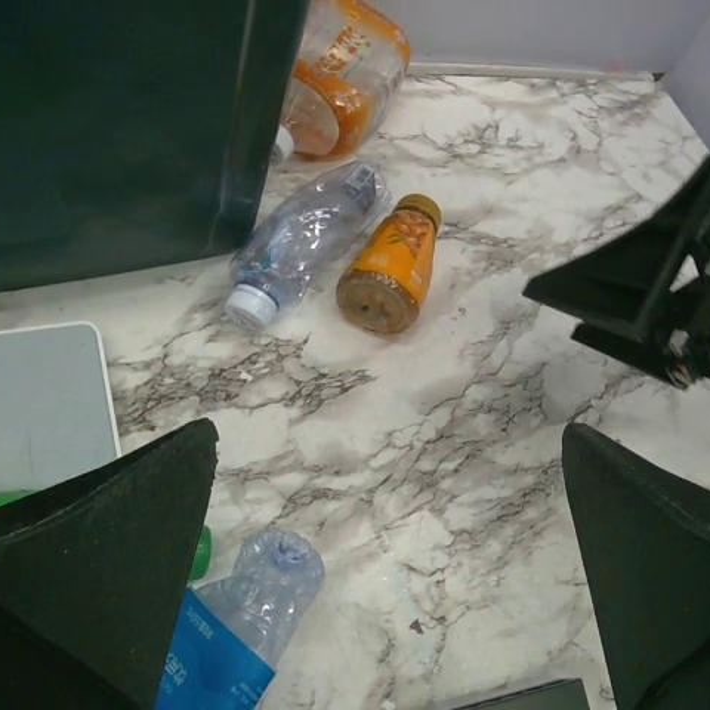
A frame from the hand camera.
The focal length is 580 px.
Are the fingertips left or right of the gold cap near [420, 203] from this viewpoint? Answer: left
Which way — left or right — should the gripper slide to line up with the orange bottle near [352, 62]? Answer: left
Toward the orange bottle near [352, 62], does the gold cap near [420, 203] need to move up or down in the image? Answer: up
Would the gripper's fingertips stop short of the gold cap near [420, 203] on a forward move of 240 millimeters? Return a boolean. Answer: true
